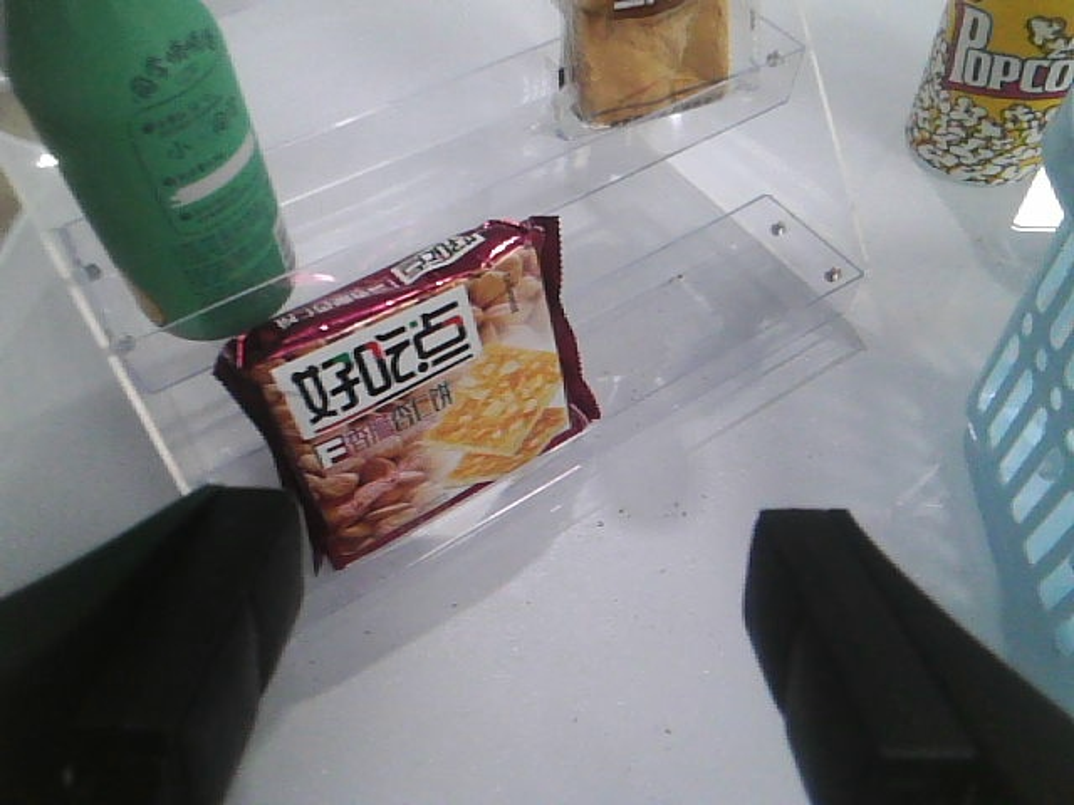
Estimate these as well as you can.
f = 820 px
(1) The green bottle is staying where it is; to get the snack bag at pixel [640, 57] there, must it go farther from the camera or closer to it?
Solution: closer
(2) Is the red snack pack less wide than 60 mm? Return a boolean.
Solution: False
(3) Relative to the red snack pack at pixel [405, 389], where is the green bottle at pixel [125, 84] along the camera's left/right, up/down and forward/back axes? Use mm. No need to be exact.
Solution: 70 to the left, 94 up, 83 back
